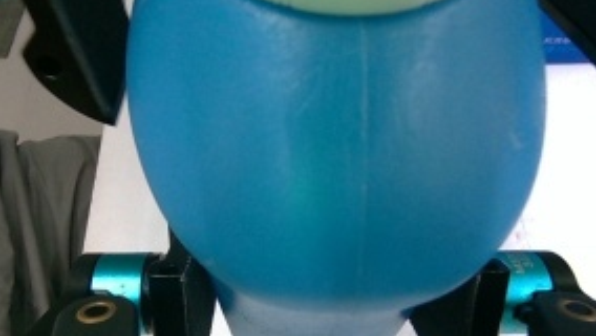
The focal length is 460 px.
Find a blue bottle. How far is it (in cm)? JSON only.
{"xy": [338, 133], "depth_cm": 4.0}
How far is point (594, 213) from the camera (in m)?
0.299
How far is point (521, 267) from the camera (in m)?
0.075
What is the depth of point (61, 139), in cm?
42.4
